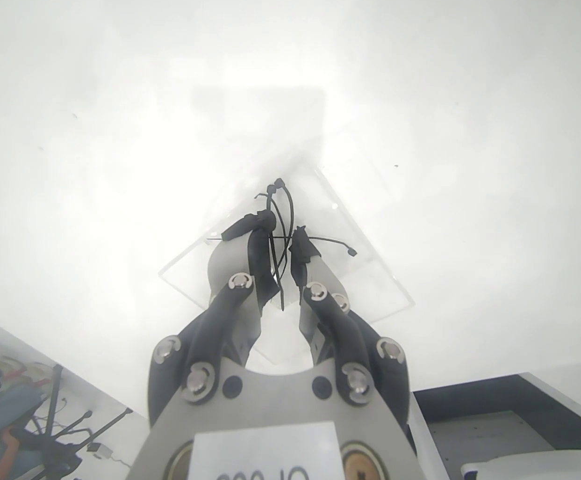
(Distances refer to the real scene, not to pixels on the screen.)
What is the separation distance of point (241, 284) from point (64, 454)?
2986 millimetres

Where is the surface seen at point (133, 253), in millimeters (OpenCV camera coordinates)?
(-116, 10, 147)

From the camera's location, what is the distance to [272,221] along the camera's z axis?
0.127 m

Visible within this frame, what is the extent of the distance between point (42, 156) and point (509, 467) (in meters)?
0.465

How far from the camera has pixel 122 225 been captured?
13.7cm

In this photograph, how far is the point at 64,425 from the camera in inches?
83.50

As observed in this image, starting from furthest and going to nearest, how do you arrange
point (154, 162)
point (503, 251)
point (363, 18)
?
point (503, 251)
point (154, 162)
point (363, 18)

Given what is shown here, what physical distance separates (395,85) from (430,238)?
0.289 ft

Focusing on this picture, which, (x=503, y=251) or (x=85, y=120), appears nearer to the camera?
(x=85, y=120)

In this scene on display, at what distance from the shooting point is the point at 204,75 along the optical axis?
0.320 feet

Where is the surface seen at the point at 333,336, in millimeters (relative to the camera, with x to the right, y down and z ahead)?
(15, 33, 73)

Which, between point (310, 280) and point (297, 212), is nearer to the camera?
point (310, 280)

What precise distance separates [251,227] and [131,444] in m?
3.657

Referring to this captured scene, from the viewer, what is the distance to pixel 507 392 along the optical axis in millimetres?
426

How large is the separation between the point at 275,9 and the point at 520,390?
0.632 metres

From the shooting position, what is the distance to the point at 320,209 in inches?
5.01

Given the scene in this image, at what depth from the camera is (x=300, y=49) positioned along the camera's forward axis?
0.093 meters

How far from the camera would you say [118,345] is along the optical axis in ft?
0.662

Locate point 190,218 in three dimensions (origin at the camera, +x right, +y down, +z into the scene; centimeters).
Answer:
(-6.6, -1.4, 13.2)

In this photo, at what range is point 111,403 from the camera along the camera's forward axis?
183.6cm

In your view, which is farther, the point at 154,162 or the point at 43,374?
the point at 43,374

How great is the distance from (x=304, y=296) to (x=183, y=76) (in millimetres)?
118

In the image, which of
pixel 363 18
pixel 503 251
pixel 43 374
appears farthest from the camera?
pixel 43 374
